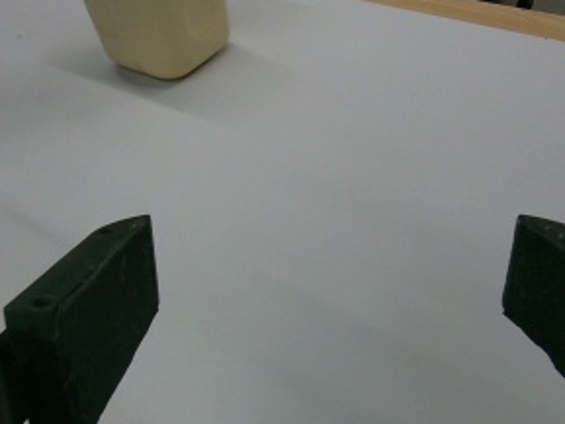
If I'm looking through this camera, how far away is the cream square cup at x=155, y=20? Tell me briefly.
Approximately 0.282 meters.
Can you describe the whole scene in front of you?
I see a plain white surface with the lower part of a cream, cup-like container with rounded corners near the top left. My two dark gripper fingers reach in from the left and right edges. A strip of light wood runs along the top right.
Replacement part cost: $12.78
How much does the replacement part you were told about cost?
$12.78
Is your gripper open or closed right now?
My gripper is open.
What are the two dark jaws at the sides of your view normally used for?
Gripping and holding objects
